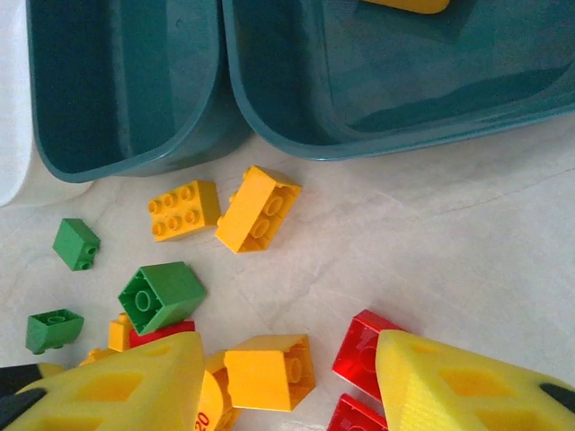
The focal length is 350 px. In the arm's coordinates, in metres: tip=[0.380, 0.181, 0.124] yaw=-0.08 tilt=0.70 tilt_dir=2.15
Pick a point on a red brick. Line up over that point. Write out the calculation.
Red brick: pixel (368, 352)
Going straight down, the gripper lands at: (383, 294)
Gap right in the image: about -0.004 m
Gap up in the image: about -0.026 m
Image right, in the arm's axes = (cos(yaw), sin(yaw)) = (cos(-0.08), sin(-0.08)) = (0.997, -0.080)
Image up, in the arm's axes = (-sin(yaw), cos(yaw)) = (0.080, 0.997)
Move = gap right * image right + gap up * image up = -0.004 * (0.997, -0.080) + (-0.026) * (0.080, 0.997) = (-0.006, -0.026) m
Target = tip + move = (0.380, 0.181) + (-0.006, -0.026) = (0.374, 0.155) m
Distance to move = sqrt((-0.006)^2 + (-0.026)^2) = 0.027 m
Lined up before the move (within 0.02 m)? 0.027 >= 0.02, so no
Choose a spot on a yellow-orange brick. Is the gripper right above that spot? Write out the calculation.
Yellow-orange brick: pixel (269, 371)
Going straight down, the gripper lands at: (383, 294)
Gap right in the image: about -0.055 m
Gap up in the image: about -0.041 m
Image right, in the arm's axes = (cos(yaw), sin(yaw)) = (cos(-0.08), sin(-0.08)) = (0.997, -0.080)
Image up, in the arm's axes = (-sin(yaw), cos(yaw)) = (0.080, 0.997)
Move = gap right * image right + gap up * image up = -0.055 * (0.997, -0.080) + (-0.041) * (0.080, 0.997) = (-0.058, -0.036) m
Target = tip + move = (0.380, 0.181) + (-0.058, -0.036) = (0.322, 0.145) m
Distance to move = sqrt((-0.058)^2 + (-0.036)^2) = 0.068 m
Lined up (within 0.02 m)? 0.068 >= 0.02, so no
